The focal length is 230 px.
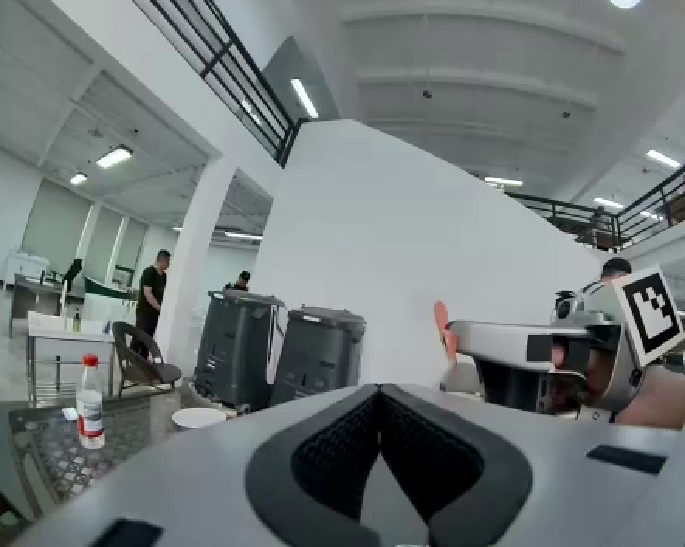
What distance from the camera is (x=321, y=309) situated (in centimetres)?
182.6

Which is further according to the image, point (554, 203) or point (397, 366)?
point (554, 203)

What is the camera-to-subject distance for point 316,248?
8.633 ft

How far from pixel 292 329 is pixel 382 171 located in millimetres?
2034

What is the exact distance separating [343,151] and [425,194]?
4.110 feet

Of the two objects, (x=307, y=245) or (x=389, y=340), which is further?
(x=307, y=245)

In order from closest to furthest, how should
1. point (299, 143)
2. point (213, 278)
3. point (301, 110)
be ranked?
point (299, 143) < point (301, 110) < point (213, 278)

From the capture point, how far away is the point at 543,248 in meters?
1.873

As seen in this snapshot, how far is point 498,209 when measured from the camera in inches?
82.41

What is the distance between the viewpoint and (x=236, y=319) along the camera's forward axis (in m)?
1.814

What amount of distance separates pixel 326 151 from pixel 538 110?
15.741ft

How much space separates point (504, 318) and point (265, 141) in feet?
11.781

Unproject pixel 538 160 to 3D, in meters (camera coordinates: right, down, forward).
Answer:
(5.268, -3.163, 4.705)

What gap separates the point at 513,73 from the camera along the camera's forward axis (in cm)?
293.8

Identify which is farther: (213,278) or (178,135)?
(213,278)

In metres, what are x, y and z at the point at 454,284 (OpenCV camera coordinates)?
(1.087, 0.107, 2.104)

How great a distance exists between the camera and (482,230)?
2.112 metres

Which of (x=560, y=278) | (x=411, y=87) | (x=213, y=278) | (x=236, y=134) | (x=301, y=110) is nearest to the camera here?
(x=560, y=278)

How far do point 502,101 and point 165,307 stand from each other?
259.90 inches

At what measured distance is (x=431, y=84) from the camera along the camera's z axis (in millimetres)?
3882

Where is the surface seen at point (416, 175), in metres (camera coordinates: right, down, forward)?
(0.819, -1.123, 2.458)

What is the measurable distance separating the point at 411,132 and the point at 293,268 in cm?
514.8

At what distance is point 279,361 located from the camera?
1.663 meters
